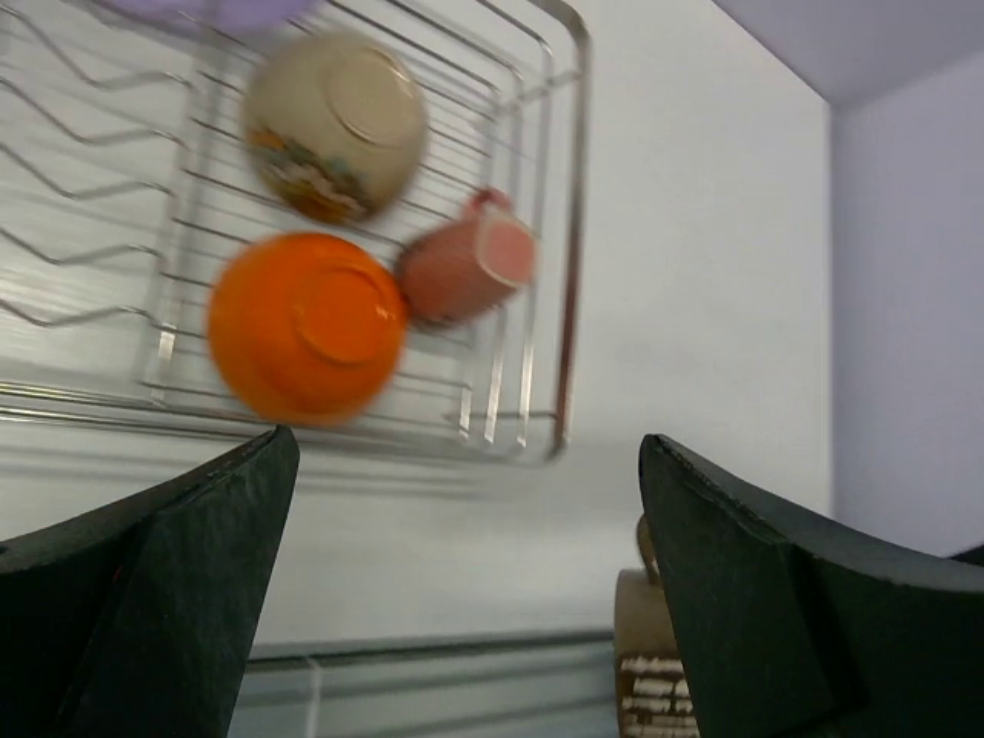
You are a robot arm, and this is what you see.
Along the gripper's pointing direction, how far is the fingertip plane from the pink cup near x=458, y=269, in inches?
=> 7.1 inches.
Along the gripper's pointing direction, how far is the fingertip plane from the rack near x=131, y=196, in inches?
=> 8.2 inches.
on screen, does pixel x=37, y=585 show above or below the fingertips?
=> Below.
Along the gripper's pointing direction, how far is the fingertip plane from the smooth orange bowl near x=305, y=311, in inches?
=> 5.4 inches.
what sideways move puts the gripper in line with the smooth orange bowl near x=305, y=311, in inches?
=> Left 3.6 inches.
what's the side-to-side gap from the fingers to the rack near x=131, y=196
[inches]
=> Left 7.9 inches.
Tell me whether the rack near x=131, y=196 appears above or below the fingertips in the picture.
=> Above.
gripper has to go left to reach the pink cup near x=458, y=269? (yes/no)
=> Yes.
